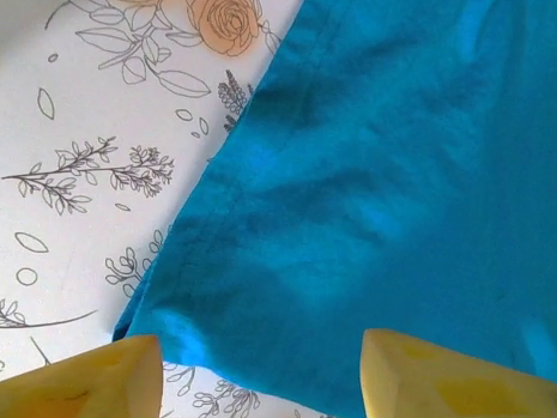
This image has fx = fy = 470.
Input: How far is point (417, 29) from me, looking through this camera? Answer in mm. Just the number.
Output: 219
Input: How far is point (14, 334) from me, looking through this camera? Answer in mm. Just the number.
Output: 150
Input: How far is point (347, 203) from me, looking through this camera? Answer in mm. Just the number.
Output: 215
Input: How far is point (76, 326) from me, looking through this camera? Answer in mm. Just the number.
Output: 160
